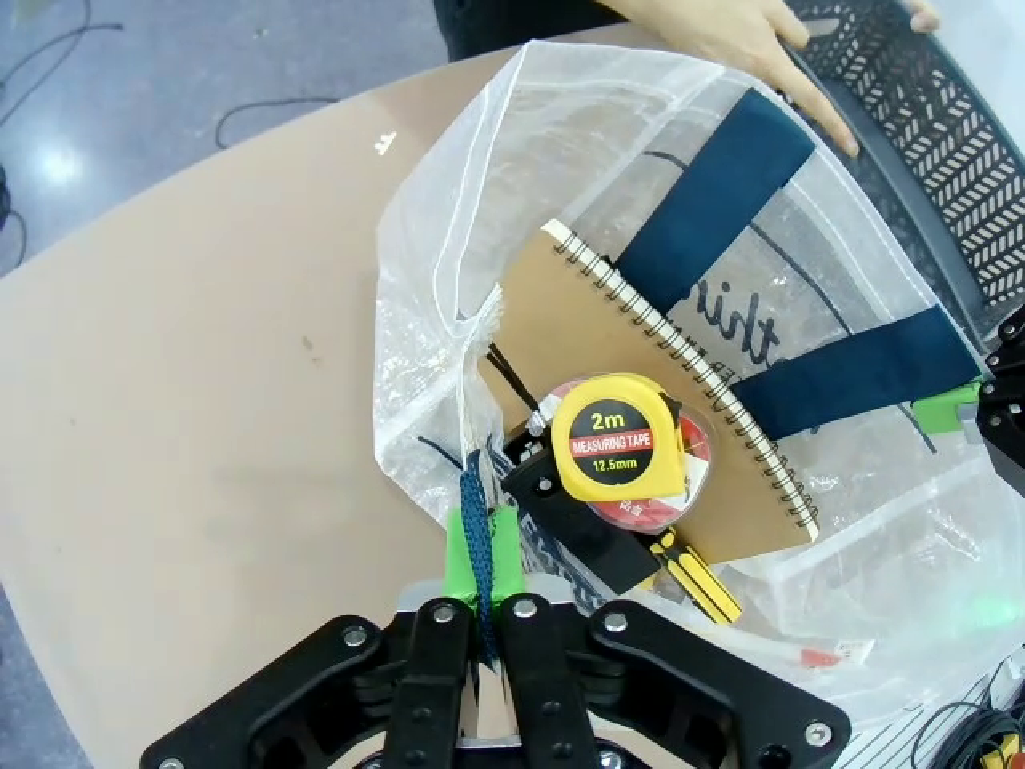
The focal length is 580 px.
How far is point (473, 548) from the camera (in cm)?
12.5
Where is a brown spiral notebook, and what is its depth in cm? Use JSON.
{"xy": [574, 319], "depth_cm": 24.0}
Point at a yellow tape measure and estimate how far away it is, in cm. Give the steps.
Pixel: (617, 441)
Edges: (551, 441), (679, 433)
Span in the image = √((679 - 551)² + (441 - 433)²) = 128 px
Real span ≈ 5.0 cm
Distance = focal length · real span / span in the image = 580 · 5.0 / 128 = 22.7 cm
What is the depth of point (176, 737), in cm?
6.7
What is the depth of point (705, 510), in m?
0.267
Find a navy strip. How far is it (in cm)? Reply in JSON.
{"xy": [756, 148], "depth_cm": 18.7}
